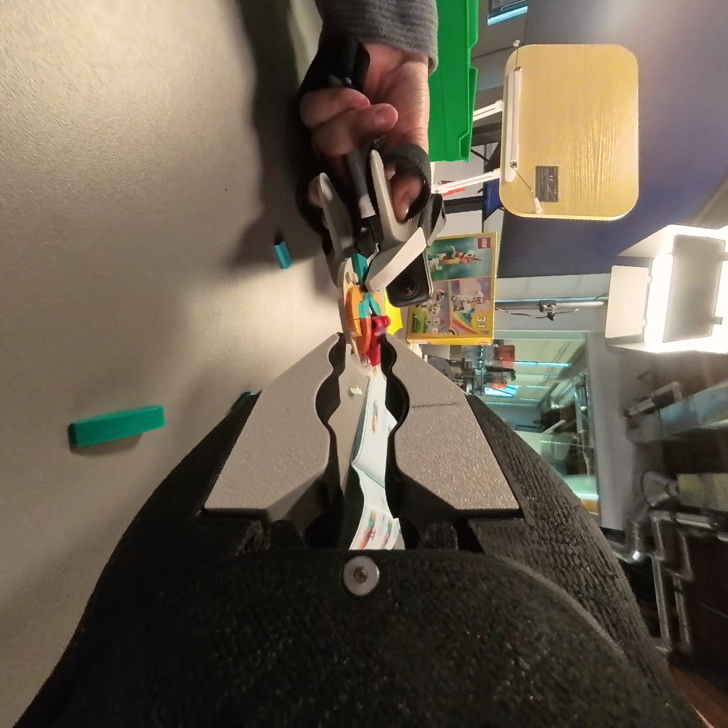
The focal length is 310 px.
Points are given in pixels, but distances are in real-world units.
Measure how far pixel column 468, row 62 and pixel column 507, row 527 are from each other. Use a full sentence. The real-world distance between pixel column 468, row 62 and pixel column 507, row 527 is approximately 0.389 m.
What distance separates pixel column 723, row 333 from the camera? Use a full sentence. Pixel column 723, row 333 has a depth from the camera of 0.500 m.
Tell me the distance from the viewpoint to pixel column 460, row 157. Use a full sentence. The camera sees pixel column 460, row 157 at a depth of 0.356 m.
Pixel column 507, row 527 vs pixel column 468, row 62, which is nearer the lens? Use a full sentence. Of pixel column 507, row 527 and pixel column 468, row 62, the lower depth value goes to pixel column 507, row 527.
